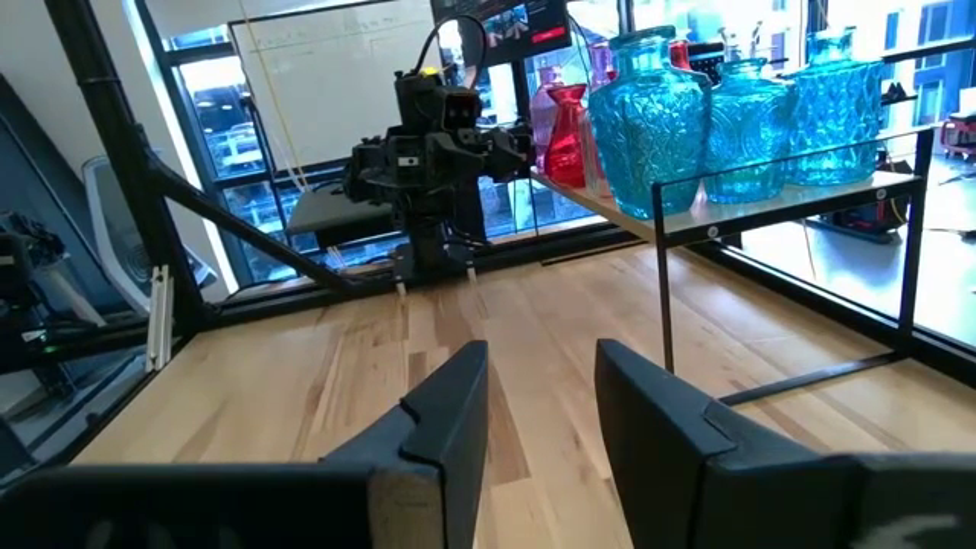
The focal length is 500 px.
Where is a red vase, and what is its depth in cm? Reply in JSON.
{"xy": [565, 153], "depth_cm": 52.4}
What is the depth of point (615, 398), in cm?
9.1
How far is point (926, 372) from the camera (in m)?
0.376
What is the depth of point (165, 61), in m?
3.199
